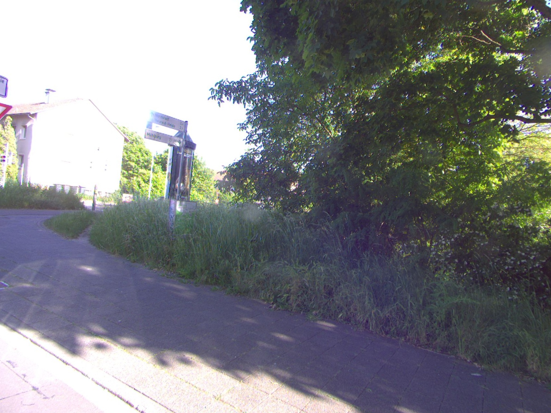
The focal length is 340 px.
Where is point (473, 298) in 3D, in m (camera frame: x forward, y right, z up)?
(4.58, 2.76, -1.23)

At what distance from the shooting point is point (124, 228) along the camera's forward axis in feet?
25.7

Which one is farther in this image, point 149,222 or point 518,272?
point 149,222

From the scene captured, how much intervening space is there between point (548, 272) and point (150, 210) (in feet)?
29.7

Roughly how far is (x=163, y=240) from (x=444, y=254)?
5822mm

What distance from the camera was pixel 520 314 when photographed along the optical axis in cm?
434

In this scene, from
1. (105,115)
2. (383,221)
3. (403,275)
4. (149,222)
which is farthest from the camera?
(105,115)

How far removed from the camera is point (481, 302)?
4.54m

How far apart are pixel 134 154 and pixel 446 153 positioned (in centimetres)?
6098

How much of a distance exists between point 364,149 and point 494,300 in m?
3.91

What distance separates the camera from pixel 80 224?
10434mm

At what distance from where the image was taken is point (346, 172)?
7021 mm

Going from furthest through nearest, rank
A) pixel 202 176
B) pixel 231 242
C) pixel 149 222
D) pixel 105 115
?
1. pixel 202 176
2. pixel 105 115
3. pixel 149 222
4. pixel 231 242

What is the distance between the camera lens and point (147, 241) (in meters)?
7.07

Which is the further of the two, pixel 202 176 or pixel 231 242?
pixel 202 176

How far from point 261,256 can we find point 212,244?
3.42ft

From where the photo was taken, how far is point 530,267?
233 inches

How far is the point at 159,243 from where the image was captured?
23.0 ft

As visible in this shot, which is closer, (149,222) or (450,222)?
(450,222)

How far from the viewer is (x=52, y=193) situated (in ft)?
48.2

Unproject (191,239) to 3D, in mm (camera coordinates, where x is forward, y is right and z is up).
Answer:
(7250, -1758, -670)

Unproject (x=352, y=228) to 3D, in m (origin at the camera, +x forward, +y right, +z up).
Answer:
(7.47, 1.71, -0.47)

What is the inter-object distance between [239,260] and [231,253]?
629 mm
